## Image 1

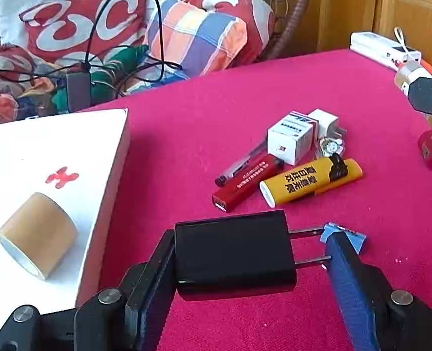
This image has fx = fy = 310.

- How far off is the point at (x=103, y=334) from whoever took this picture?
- about 2.6 in
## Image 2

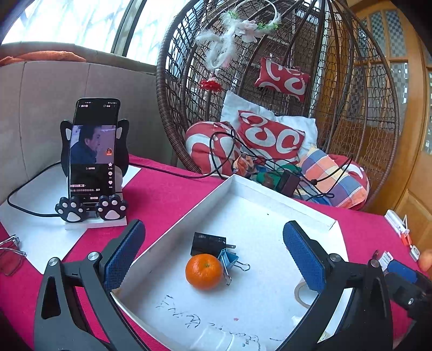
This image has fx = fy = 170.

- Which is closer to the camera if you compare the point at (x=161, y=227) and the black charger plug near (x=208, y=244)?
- the black charger plug near (x=208, y=244)
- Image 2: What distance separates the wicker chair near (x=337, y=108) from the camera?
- about 27.2 in
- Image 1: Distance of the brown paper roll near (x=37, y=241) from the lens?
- about 7.3 in
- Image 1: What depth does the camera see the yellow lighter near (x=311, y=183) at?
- about 9.5 in
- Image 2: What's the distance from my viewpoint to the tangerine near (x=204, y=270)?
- about 5.7 in
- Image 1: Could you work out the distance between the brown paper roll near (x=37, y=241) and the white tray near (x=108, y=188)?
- about 2.9 in
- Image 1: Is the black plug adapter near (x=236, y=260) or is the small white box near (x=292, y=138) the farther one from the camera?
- the small white box
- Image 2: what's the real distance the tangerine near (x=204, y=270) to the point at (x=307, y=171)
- about 24.9 in
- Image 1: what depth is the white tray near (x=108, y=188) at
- about 9.3 in
